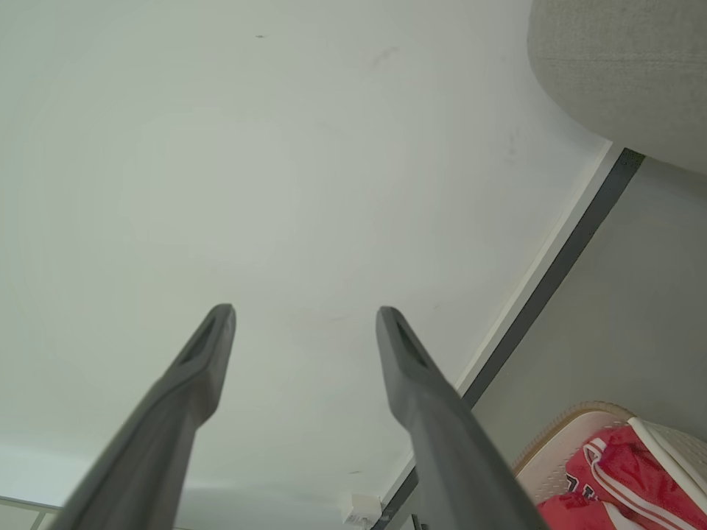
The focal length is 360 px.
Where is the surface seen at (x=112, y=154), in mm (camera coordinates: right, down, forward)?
(-358, -165, 506)

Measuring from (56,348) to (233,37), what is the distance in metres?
0.673

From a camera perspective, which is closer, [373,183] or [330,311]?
[373,183]

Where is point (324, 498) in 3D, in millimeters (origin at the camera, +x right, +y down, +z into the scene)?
(-83, 674, 986)

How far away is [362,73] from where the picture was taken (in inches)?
19.72

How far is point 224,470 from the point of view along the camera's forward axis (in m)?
0.890

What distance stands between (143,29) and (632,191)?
0.738 metres

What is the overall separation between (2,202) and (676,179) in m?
1.008

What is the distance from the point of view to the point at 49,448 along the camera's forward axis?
0.793 metres

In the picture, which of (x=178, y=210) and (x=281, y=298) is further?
(x=281, y=298)

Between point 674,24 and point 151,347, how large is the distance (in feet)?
2.640

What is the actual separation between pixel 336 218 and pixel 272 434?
0.568 metres

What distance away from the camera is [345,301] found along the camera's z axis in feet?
2.197

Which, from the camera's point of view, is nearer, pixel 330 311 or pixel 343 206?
pixel 343 206

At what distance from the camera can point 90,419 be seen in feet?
2.487

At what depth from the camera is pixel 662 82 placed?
9.70 inches

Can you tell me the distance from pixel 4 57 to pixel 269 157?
0.372 m

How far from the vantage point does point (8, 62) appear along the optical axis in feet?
1.420

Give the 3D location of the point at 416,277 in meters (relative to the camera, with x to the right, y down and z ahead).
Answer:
(0.108, 0.022, 0.660)

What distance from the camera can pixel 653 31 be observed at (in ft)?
0.782

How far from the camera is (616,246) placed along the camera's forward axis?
24.08 inches
